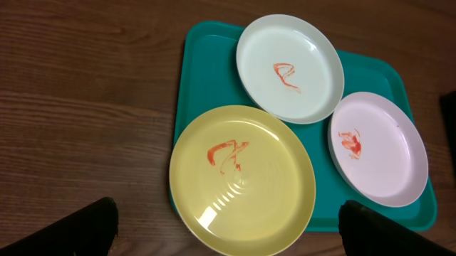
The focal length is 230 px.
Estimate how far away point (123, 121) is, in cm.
28.9
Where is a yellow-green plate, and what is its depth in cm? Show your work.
Position in the image: (243, 178)
Endpoints: (169, 180), (314, 180)
Apparent size = 314 - 169 = 145 px
True size ≈ 18.2 cm
Depth = focal length × true size / apparent size = 230 × 18.2 / 145 = 28.9 cm
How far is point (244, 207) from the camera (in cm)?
28.0
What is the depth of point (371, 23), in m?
0.502
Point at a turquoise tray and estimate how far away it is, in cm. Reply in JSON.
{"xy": [211, 89], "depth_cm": 33.7}
